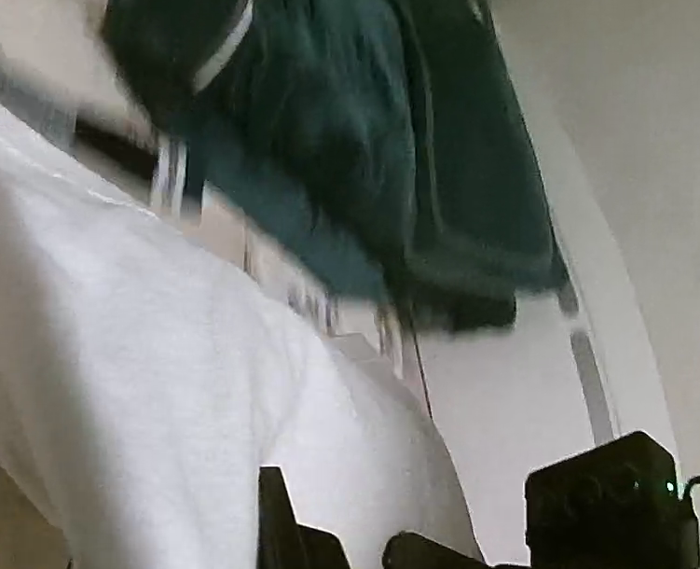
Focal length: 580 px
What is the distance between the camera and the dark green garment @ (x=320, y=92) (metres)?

Approx. 0.656m.

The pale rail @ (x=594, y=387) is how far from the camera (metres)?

Approx. 1.040m.

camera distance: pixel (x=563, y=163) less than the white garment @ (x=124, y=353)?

No.

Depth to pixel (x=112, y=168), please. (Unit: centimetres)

Approx. 49.9cm.

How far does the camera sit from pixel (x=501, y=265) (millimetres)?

Approx. 899mm.

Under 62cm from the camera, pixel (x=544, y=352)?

No.

